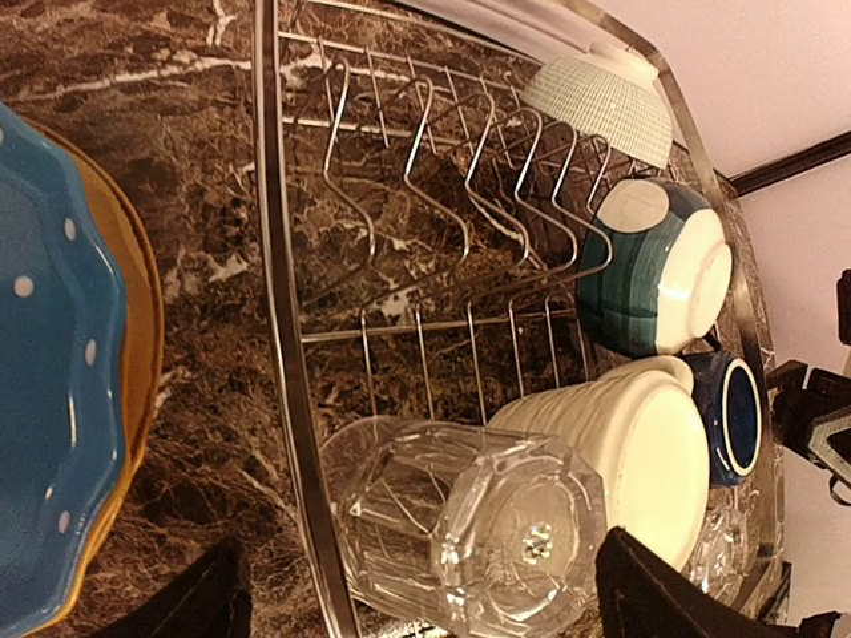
In this image, the closer of the cream mug at <630, 422> and the white patterned bowl at <601, 92> to the gripper's fingertips is the cream mug.
Moving the blue dotted plate at <63, 299> over to the cream mug at <630, 422> requires a horizontal shift in the frame to the right.
Horizontal move in the image needed to bring the blue dotted plate at <63, 299> to the dark blue mug at <725, 395>: right.
Pushing the white patterned bowl at <601, 92> to the blue dotted plate at <63, 299> moves it, in depth from the camera, closer
The way the white patterned bowl at <601, 92> must go, vertically in the frame, to land at the blue dotted plate at <63, 299> is down.
Vertical direction in the photo, the dark blue mug at <725, 395> to the white patterned bowl at <601, 92>: up.
